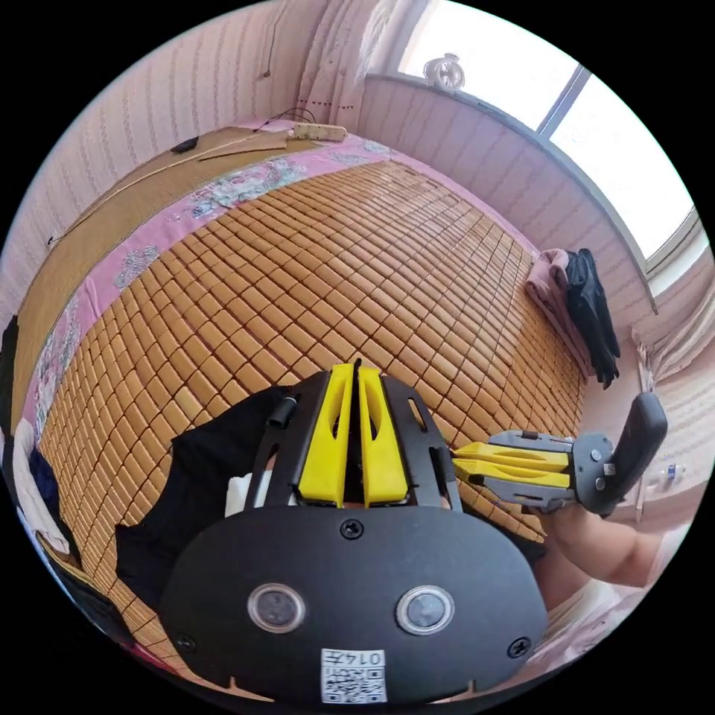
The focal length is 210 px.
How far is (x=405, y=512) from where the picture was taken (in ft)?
0.16

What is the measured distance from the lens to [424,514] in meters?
0.05
